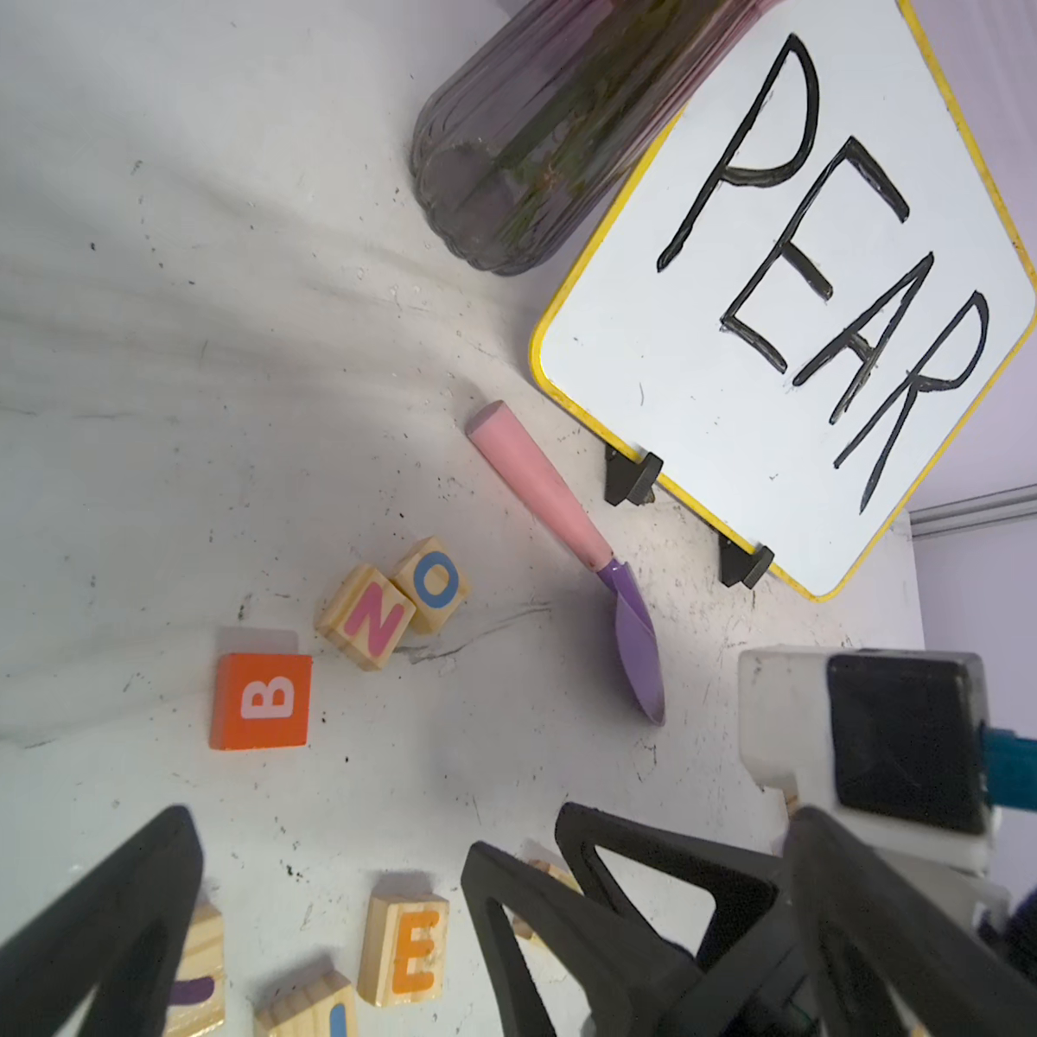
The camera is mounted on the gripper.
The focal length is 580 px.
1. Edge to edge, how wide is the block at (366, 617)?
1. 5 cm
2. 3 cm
2.
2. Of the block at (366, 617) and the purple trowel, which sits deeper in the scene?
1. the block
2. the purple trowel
2.
